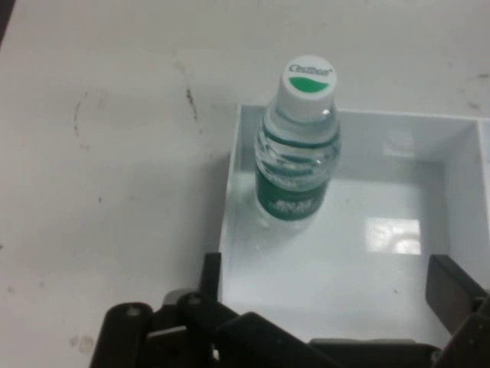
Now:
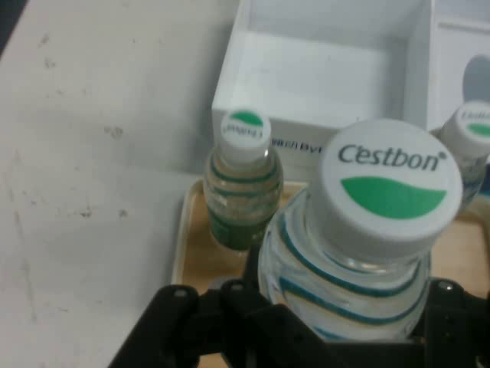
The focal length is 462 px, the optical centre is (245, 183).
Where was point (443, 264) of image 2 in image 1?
out of view
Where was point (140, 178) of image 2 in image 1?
out of view
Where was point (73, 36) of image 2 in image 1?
[30, 211]
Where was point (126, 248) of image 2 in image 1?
out of view
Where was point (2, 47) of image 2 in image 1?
out of view
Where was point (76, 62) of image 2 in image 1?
[35, 250]
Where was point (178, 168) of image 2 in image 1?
out of view
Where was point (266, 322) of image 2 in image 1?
on the gripper
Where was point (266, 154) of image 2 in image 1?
moved
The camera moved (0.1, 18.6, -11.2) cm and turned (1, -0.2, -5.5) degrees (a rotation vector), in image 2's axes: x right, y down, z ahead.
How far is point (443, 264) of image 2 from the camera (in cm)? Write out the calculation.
Same point in image 1: out of view, so can't triangulate
Depth ≈ 43.3 cm
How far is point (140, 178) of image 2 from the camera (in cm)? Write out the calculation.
Same point in image 1: out of view, so can't triangulate
Depth ≈ 46.8 cm
